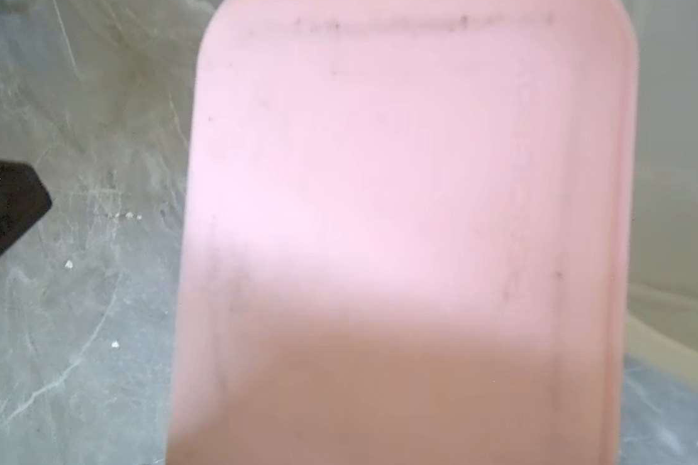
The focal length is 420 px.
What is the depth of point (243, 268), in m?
0.088
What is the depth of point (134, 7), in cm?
25.1
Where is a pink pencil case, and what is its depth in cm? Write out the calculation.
Location: (399, 229)
Endpoints: (180, 283), (625, 308)
Size in the image = √((625 − 180)² + (308 − 283)²) = 446 px
Physical size ≈ 8.7 cm
Distance = focal length × physical size / size in the image = 420 × 8.7 / 446 = 8.2 cm
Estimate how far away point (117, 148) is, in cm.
24.3
